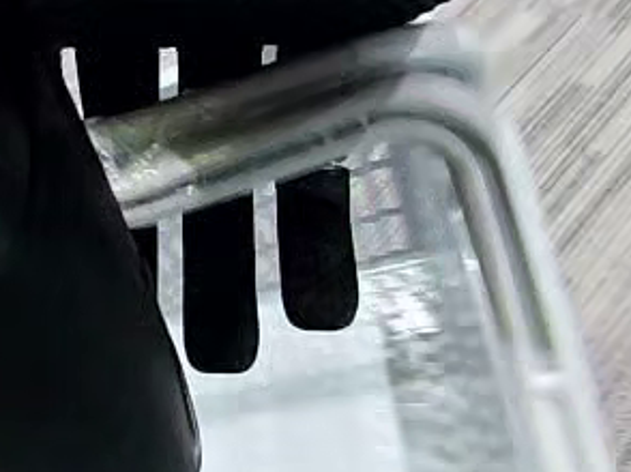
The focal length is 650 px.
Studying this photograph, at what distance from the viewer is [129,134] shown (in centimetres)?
8.7

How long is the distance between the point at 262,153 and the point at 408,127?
23 mm

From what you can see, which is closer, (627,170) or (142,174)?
(142,174)

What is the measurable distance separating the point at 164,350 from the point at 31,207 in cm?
2.8

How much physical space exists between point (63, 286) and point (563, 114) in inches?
35.25

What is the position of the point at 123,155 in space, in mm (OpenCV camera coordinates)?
(-26, -11, 86)

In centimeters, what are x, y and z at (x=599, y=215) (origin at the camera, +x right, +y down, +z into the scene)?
(29.4, -2.1, 78.2)

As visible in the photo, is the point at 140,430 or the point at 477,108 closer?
the point at 140,430

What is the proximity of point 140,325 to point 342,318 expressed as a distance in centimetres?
7.0

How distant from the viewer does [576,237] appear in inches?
30.14

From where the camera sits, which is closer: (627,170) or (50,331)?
(50,331)

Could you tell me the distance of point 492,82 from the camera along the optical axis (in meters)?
0.931

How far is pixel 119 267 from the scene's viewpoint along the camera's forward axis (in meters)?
0.062

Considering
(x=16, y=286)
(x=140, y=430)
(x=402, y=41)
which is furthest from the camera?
(x=402, y=41)

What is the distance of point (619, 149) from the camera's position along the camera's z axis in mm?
838

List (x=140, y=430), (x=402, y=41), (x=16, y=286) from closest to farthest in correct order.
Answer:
(x=16, y=286) → (x=140, y=430) → (x=402, y=41)

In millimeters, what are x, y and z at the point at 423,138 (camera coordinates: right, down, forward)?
(16, -15, 106)

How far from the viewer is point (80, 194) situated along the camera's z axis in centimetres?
5.6

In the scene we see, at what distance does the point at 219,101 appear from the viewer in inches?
3.47

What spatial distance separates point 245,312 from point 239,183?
0.114ft

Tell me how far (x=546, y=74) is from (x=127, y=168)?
91.8 centimetres

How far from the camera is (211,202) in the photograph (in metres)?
0.095

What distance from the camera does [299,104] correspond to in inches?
3.59
